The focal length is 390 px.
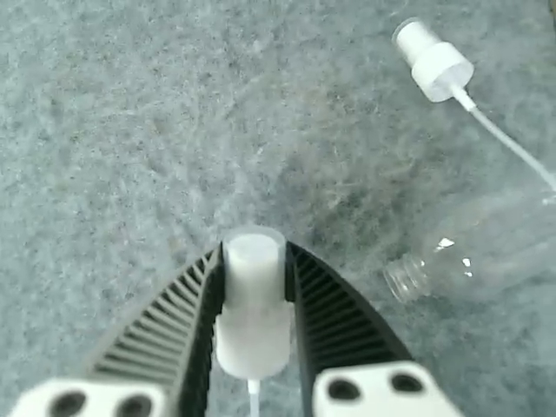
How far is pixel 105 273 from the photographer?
191 millimetres

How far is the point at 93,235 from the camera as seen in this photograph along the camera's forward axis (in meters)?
0.20

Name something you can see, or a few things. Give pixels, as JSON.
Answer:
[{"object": "clear open bottle", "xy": [479, 255]}]

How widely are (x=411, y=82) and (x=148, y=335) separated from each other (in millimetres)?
165

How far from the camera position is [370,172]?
0.19 metres

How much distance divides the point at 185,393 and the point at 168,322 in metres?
0.02

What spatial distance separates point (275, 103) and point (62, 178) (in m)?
0.12

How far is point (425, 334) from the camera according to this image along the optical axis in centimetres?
17.1

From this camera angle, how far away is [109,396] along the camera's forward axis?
0.07 meters

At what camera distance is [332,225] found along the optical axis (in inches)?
7.22

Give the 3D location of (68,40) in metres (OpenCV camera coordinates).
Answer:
(-0.115, -0.094, 0.216)

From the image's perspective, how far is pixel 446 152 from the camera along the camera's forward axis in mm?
184

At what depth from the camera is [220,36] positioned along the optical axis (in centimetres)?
20.6

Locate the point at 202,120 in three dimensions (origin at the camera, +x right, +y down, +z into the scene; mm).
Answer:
(-38, -47, 199)

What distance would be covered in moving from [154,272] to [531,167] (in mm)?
182
